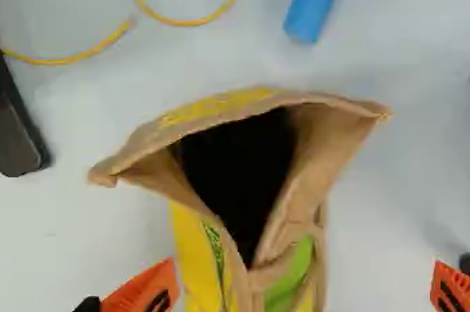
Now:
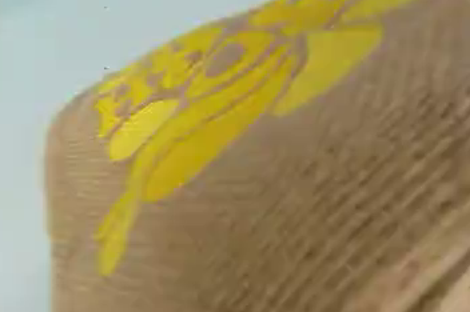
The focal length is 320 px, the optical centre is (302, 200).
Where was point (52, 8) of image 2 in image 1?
[133, 73]
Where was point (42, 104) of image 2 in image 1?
[124, 129]
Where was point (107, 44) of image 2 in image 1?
[165, 94]
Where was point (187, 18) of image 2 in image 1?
[213, 79]
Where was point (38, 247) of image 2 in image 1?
[115, 219]
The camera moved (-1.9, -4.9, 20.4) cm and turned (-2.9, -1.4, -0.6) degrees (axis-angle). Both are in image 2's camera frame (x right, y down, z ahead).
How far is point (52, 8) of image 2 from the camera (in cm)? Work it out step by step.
Match in image 1: (133, 73)
Lens distortion: small
Without the rotation = (133, 73) rotated by (2.9, 1.4, 0.6) degrees = (141, 54)
Shift in x = 141 - 52 = 89 px
Pixels from centre = 141 - 302 = -161 px
Depth = (focal length * move right - pixels from centre * move ahead) / shift = (320 * (-1.9) - (-161) * 20.4) / 89 = (-608 - (-3284.4)) / 89 = 2676.4 / 89 = 30.1 cm
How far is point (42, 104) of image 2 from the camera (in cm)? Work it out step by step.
Match in image 1: (124, 129)
Lens distortion: small
Without the rotation = (124, 129) rotated by (2.9, 1.4, 0.6) degrees = (133, 111)
Shift in x = 133 - 42 = 91 px
Pixels from centre = 133 - 302 = -169 px
Depth = (focal length * move right - pixels from centre * move ahead) / shift = (320 * (-1.9) - (-169) * 20.4) / 91 = (-608 - (-3447.6)) / 91 = 2839.6 / 91 = 31.2 cm
